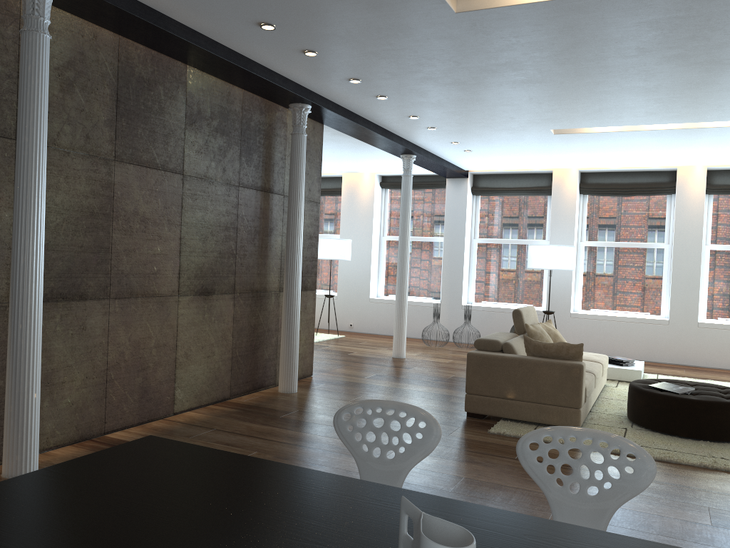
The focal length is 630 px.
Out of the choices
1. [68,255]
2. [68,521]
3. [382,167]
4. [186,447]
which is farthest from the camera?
[382,167]

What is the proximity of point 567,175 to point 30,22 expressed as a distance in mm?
8481

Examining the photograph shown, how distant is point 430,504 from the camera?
1.65 m

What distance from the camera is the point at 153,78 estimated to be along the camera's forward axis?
4.88 meters

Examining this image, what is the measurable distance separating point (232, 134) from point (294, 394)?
2582mm

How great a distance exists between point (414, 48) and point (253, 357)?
3.27m

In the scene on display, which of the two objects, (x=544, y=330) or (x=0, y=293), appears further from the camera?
(x=544, y=330)

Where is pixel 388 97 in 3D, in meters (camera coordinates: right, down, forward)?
(0.23, -1.76, 6.29)

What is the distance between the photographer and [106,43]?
4464 millimetres

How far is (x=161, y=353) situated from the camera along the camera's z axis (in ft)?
16.8

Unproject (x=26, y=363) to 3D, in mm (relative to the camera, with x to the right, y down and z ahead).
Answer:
(-1980, 523, 3693)

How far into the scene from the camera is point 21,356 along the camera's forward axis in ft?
12.1

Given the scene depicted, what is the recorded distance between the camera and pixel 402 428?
2298 millimetres

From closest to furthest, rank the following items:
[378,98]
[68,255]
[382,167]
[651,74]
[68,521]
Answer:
[68,521]
[68,255]
[651,74]
[378,98]
[382,167]

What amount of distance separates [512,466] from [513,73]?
3.18 meters

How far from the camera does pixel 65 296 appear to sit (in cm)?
427

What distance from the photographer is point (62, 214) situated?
13.8ft

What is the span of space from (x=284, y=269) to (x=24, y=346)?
3.23 metres

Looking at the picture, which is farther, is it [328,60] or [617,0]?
[328,60]

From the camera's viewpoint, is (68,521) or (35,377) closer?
(68,521)

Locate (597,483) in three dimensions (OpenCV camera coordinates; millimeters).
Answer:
(741, 666, 2013)

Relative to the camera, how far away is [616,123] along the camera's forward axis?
696cm

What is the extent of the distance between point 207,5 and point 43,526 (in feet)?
11.9
